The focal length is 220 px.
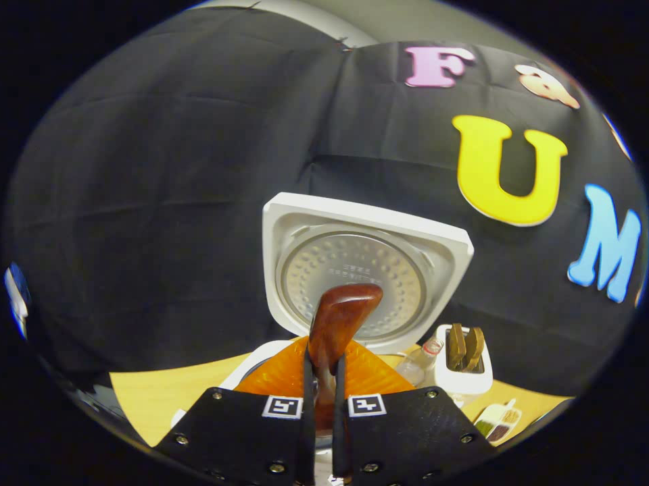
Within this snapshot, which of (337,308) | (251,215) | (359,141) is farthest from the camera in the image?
(251,215)

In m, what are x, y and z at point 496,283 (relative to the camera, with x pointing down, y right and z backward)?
(0.116, 0.452, -0.429)

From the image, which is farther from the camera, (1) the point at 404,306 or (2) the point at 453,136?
(2) the point at 453,136

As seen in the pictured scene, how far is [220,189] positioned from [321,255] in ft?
2.344

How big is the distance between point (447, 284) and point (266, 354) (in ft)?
0.928

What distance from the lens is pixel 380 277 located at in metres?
0.230

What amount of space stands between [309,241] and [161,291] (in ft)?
3.183

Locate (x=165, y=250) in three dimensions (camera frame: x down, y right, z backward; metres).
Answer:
(0.034, -0.681, -0.749)

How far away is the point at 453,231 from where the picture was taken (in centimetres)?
19.5

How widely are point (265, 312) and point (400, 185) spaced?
700 mm

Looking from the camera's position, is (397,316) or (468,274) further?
(468,274)

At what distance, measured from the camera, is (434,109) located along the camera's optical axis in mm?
479

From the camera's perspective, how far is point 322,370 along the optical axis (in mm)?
101

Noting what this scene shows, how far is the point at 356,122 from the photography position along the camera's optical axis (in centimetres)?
65.6

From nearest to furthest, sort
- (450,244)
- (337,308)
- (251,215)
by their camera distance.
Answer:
(337,308) → (450,244) → (251,215)

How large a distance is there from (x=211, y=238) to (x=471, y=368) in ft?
3.146

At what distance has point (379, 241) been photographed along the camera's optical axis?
210mm

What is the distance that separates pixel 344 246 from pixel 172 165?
2.639ft

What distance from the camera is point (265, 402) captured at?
59 mm

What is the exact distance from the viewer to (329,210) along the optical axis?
20.9 centimetres

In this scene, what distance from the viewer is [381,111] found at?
1.948ft

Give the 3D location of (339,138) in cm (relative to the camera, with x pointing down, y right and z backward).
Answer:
(-42.3, 5.5, -69.5)

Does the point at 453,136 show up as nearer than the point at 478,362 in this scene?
No
